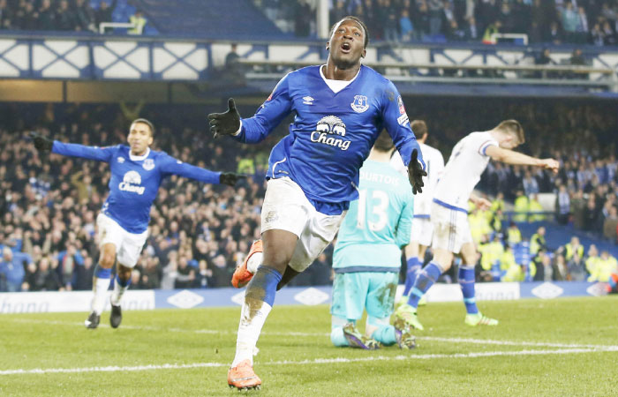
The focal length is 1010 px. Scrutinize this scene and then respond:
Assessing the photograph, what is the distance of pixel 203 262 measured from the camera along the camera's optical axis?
22.3 meters

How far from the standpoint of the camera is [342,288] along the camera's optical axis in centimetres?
951

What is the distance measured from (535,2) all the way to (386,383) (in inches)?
1141

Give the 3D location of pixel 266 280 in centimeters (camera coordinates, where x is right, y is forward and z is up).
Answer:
(-28, 653, -53)

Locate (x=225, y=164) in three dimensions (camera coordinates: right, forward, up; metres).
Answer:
(-2.47, 30.00, 1.01)

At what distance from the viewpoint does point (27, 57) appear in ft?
89.2

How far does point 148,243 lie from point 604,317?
1213 cm

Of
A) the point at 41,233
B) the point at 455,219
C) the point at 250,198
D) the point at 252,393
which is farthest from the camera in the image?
the point at 250,198

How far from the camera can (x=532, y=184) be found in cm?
3083

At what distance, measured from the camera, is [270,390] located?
647cm

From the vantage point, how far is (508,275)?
2397 cm

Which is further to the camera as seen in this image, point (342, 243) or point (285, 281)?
point (342, 243)

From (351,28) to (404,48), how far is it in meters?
23.6

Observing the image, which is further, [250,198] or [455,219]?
[250,198]

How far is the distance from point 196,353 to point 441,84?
22.3 meters

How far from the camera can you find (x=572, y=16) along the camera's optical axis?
34031 millimetres

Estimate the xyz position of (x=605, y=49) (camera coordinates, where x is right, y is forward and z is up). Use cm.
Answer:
(940, 3209, 472)

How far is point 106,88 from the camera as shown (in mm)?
31797

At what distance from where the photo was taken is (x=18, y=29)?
28.0 metres

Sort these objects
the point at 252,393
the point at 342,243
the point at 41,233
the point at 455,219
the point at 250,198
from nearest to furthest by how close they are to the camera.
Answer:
the point at 252,393
the point at 342,243
the point at 455,219
the point at 41,233
the point at 250,198

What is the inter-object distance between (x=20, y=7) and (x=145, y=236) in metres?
17.3

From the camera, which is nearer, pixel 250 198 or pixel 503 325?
pixel 503 325

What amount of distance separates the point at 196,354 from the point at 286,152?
2.92 meters
